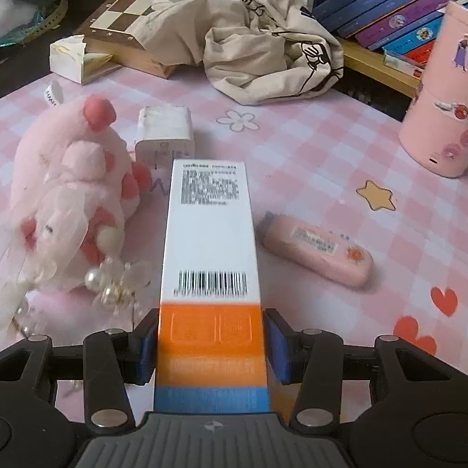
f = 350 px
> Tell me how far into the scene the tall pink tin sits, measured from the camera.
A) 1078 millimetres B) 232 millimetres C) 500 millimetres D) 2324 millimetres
B) 232 millimetres
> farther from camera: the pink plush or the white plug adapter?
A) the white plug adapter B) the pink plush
A) the white plug adapter
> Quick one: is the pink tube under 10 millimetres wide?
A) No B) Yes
A) No
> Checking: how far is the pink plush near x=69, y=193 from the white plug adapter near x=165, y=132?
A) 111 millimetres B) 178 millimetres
A) 111 millimetres
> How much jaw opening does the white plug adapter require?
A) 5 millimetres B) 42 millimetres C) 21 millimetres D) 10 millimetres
B) 42 millimetres
